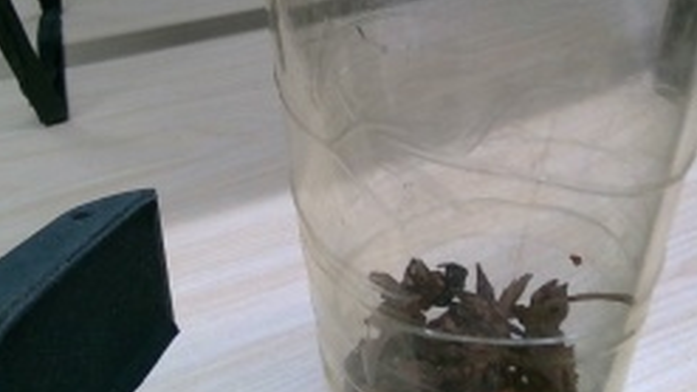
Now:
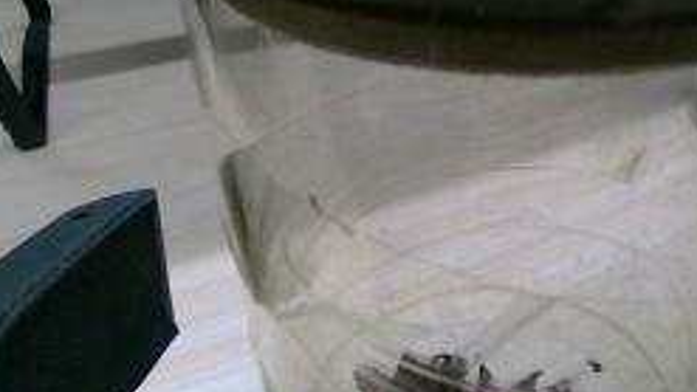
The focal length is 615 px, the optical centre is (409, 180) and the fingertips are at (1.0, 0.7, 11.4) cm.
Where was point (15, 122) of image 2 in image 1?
[40, 99]
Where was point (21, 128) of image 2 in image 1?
[45, 105]
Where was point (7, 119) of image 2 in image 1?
[32, 97]
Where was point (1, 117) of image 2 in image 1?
[28, 94]
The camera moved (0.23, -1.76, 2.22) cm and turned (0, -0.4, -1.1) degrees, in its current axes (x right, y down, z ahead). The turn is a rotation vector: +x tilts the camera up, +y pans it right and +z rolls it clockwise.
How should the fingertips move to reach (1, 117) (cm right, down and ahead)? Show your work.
In image 1: (28, 94)
Lens distortion: small
Without the rotation = (28, 94) rotated by (0, 0.4, 1.1) degrees = (36, 87)
Shift in x = 36 - 1 = 35 px
Pixels from centre = 36 - 409 = -373 px
Depth = (focal length * move right - pixels from centre * move ahead) / shift = (615 * 0.23 - (-373) * 2.22) / 35 = (141.45 - (-828.06)) / 35 = 969.51 / 35 = 27.7 cm
Right of the camera: about -18.6 cm
Down from the camera: about -2.9 cm
Offset = (right, down, depth) - fingertips = (-18.6, -2.9, 27.7) - (1.0, 0.7, 11.4) = (-19.6, -3.6, 16.3) cm
Between the fingers? no
